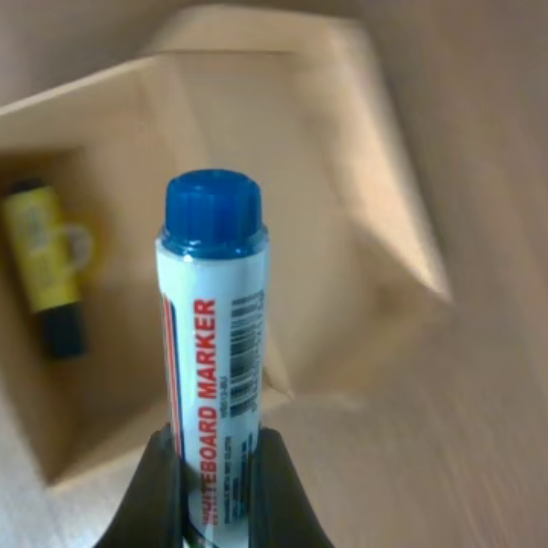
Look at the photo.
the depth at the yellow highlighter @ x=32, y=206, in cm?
30.4
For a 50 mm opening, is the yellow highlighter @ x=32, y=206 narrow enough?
Yes.
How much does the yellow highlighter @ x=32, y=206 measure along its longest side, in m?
0.112
